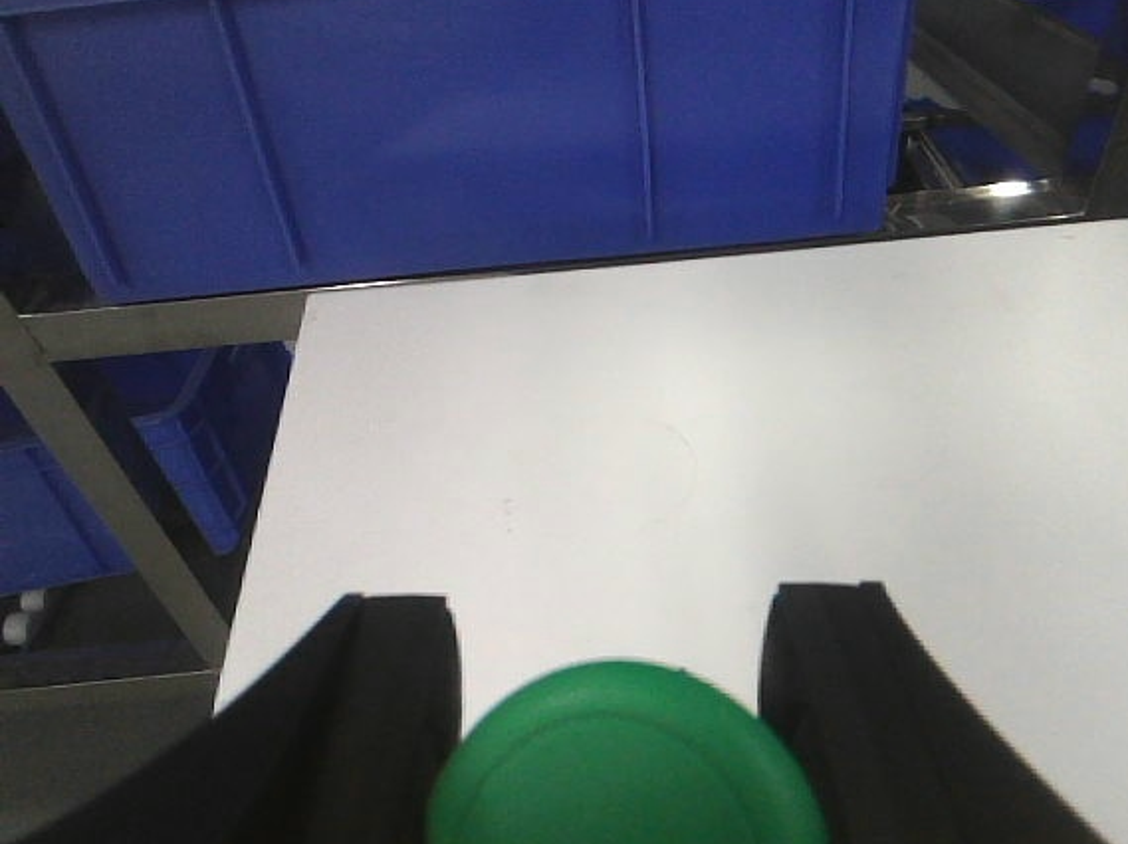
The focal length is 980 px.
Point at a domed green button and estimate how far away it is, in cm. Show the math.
Pixel: (619, 795)
Edge pixels: (435, 793), (811, 793)
Span in pixels = 811 - 435 = 376 px
Real span ≈ 3.3 cm
Distance = focal length * real span / span in pixels = 980 * 3.3 / 376 = 8.6 cm
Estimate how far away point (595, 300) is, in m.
0.428
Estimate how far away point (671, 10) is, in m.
0.449
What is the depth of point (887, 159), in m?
0.506
